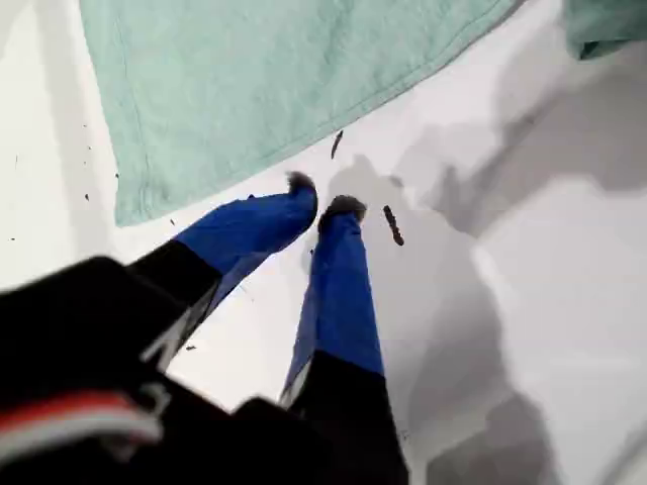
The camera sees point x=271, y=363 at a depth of 21.1cm.
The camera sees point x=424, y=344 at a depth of 18.0cm.
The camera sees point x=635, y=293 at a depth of 14.6cm.
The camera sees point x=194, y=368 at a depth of 23.4cm.
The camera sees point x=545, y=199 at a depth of 15.6cm.
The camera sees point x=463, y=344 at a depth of 17.3cm.
